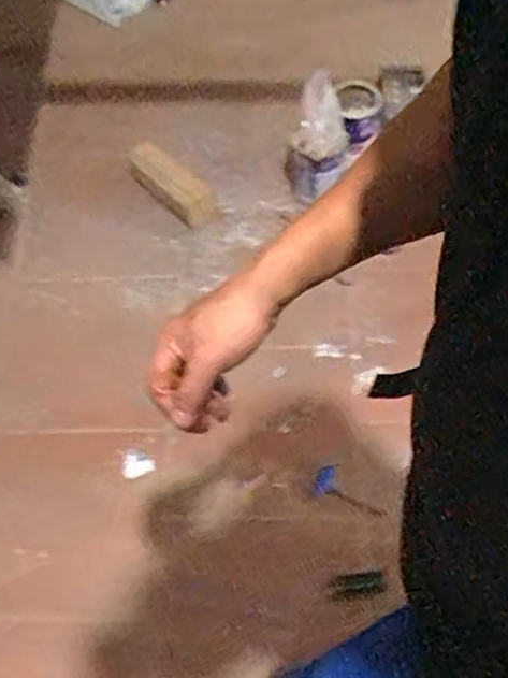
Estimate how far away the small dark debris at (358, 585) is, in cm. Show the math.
Opposite edges: (327, 590), (388, 581)
Actual size ≈ 12.2 cm
Size in pixels = √((388 - 327)² + (590 - 581)²) = 62 px
Focal length ≈ 700 px
Depth = focal length · actual size / size in pixels = 700 · 12.2 / 62 = 137.7 cm
